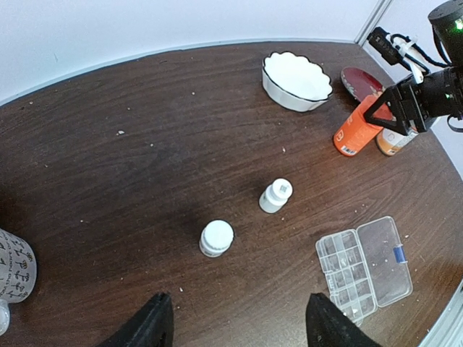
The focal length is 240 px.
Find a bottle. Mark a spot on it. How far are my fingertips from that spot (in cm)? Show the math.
Where the fingertips would meet: at (240, 307), depth ≈ 9.3 cm
Bottle: at (277, 194), depth ≈ 28.2 cm
Forward = object depth − fingertip depth = 28.2 − 9.3 = 18.9 cm
Right of the fingertips ≈ 4.5 cm
Down from the fingertips ≈ -3.7 cm
Straight-line distance = √(forward² + right² + down²) = √(18.9² + 4.5² + (-3.7)²) = 19.8 cm
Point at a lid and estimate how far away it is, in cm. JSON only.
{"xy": [362, 260], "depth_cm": 31.4}
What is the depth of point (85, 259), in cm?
24.4
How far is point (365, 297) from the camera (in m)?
0.294
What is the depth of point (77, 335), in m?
0.202
